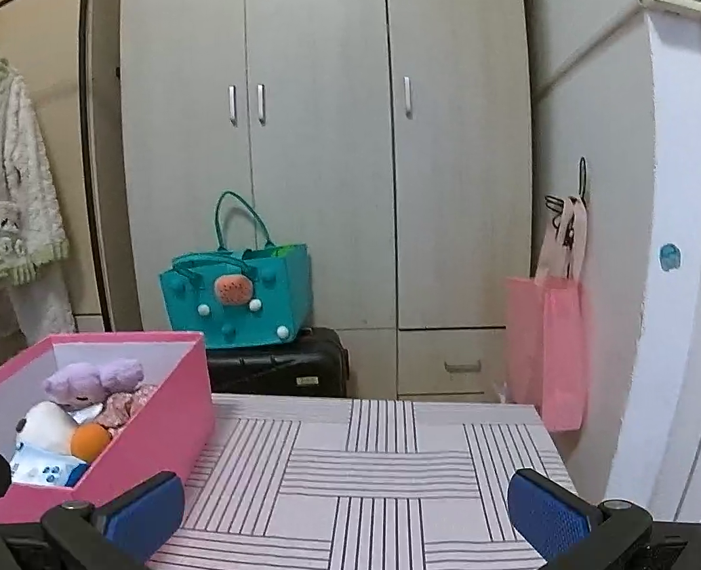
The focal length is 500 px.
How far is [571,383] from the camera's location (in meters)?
0.820

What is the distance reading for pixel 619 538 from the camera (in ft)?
0.236

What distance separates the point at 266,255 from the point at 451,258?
0.456 m

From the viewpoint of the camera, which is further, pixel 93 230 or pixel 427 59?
pixel 427 59

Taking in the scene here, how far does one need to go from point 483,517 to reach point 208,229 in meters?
1.055

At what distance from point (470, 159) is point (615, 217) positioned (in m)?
0.532

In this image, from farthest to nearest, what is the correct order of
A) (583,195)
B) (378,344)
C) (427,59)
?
1. (378,344)
2. (427,59)
3. (583,195)

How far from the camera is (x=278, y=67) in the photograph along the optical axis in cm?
116.4

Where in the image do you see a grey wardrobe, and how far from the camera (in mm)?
[325,130], 1196 mm

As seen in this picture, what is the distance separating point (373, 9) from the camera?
1122mm

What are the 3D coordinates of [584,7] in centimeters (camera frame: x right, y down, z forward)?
(43.7, -54.8, 78.7)

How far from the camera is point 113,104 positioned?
4.357ft

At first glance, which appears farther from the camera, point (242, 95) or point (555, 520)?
point (242, 95)

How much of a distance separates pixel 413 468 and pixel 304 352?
27.00 inches

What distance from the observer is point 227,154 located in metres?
1.215

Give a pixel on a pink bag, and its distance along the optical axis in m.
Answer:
(548,347), 0.830 m

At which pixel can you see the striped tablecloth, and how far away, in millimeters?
(386,482), 428 millimeters

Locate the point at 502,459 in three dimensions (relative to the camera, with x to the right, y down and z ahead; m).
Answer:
(0.150, 0.168, 0.460)

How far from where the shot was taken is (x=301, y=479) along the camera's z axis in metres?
0.435

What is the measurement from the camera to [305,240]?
125.7 centimetres

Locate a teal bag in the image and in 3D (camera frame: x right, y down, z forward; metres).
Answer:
(236,299), at (-0.243, 0.029, 1.070)
